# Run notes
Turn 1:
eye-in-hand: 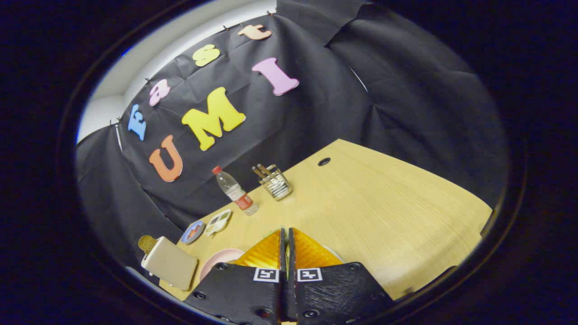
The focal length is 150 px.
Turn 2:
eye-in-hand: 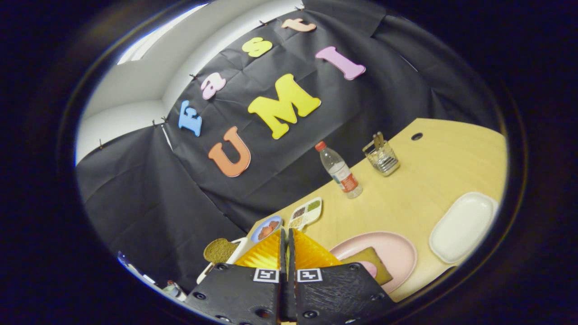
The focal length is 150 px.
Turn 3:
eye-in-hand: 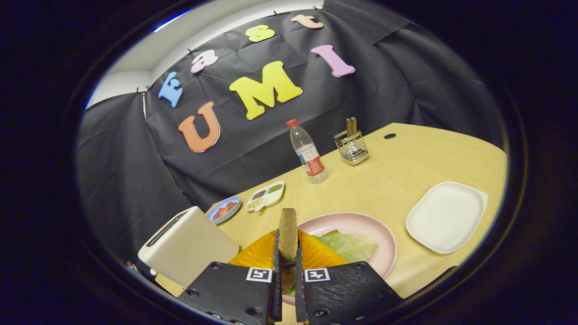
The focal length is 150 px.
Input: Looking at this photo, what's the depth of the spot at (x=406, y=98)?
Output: In camera coordinates, the spot at (x=406, y=98) has a depth of 25.2 in.
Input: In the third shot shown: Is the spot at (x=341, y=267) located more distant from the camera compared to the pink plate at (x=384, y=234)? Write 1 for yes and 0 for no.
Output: 0
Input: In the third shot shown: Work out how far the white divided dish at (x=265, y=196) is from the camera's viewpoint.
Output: The camera sees the white divided dish at (x=265, y=196) at a depth of 20.3 in.
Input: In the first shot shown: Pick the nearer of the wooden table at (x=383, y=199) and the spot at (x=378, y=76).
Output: Comparing the wooden table at (x=383, y=199) and the spot at (x=378, y=76), the smaller distance from the camera belongs to the wooden table at (x=383, y=199).
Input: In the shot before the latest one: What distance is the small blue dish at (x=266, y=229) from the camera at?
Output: The small blue dish at (x=266, y=229) lies at roughly 24.5 in from the camera.
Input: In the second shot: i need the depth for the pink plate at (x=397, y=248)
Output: The camera's distance to the pink plate at (x=397, y=248) comes out to 6.5 in.
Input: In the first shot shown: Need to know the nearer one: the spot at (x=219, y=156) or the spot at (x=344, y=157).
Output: Of the spot at (x=219, y=156) and the spot at (x=344, y=157), the camera is closer to the spot at (x=344, y=157).
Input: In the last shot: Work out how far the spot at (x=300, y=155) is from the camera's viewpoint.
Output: The estimated depth of the spot at (x=300, y=155) from the camera is 17.2 in.
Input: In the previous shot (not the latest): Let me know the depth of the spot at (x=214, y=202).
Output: From the lens, the spot at (x=214, y=202) is about 37.1 in away.
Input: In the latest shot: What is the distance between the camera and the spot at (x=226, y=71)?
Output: The spot at (x=226, y=71) has a depth from the camera of 26.1 in.
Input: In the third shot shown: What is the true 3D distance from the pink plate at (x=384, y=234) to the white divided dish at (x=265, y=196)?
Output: The direct distance between the pink plate at (x=384, y=234) and the white divided dish at (x=265, y=196) works out to 16.9 in.
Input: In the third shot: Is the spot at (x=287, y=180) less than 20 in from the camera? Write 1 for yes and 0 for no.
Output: 0
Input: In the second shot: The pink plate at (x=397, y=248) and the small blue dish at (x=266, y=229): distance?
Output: Measured in 3D, the distance from the pink plate at (x=397, y=248) to the small blue dish at (x=266, y=229) is 23.0 in.
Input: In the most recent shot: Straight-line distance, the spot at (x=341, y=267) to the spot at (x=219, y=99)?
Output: Straight-line distance, the spot at (x=341, y=267) to the spot at (x=219, y=99): 38.2 in.
